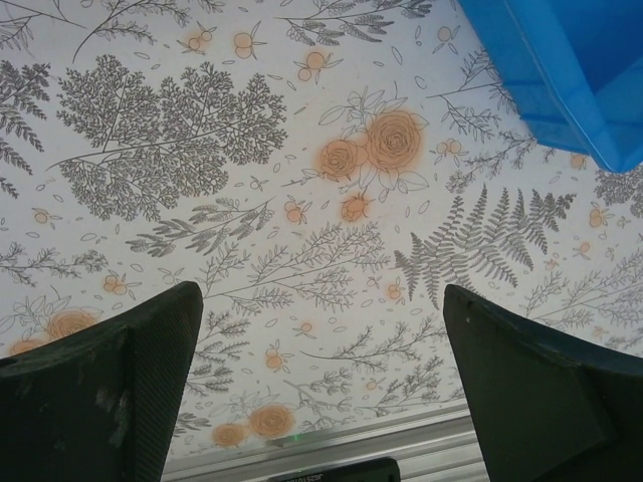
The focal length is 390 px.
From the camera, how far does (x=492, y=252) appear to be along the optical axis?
330mm

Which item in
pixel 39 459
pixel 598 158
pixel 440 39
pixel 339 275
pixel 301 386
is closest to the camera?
pixel 39 459

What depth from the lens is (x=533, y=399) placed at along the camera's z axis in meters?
0.089

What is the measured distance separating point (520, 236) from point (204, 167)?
260 mm

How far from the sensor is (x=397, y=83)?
0.272 m

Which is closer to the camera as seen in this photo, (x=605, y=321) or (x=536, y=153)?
(x=536, y=153)

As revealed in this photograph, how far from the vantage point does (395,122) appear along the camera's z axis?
0.281 metres

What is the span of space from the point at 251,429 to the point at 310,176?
239mm

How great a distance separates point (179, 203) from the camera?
28.1cm

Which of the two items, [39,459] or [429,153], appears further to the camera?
[429,153]

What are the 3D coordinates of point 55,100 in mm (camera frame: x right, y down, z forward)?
(-166, -90, 247)

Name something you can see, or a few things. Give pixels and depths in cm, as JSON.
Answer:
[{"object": "bin", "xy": [563, 70], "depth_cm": 20.3}]

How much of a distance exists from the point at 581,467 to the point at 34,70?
0.317 m

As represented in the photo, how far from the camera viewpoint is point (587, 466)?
7.4 centimetres

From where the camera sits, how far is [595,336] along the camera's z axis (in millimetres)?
378

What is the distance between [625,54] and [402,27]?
149 mm

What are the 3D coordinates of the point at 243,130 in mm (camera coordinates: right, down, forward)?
(-51, -77, 269)

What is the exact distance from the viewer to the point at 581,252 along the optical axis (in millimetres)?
342
